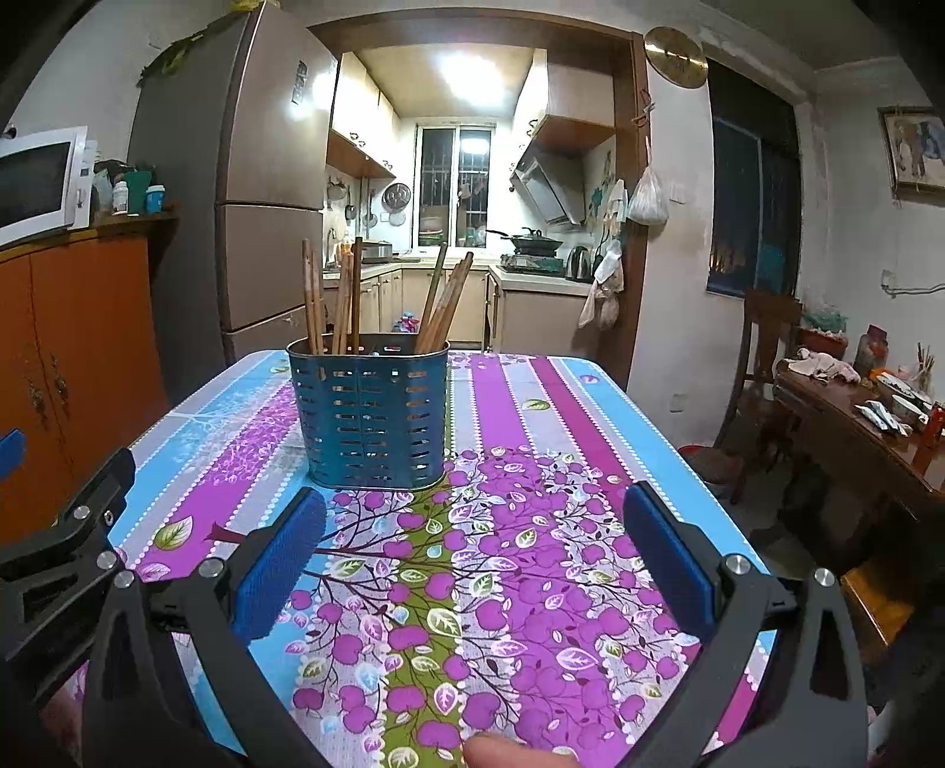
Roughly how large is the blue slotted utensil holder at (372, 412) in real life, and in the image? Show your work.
True span: about 15.8 cm
Edge pixels: (365, 488), (367, 333)
Span in the image = sqrt((367 - 365)^2 + (488 - 333)^2) = 155 px
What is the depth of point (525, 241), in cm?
217.7
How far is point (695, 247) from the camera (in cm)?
132.9
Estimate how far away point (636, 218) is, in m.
1.252
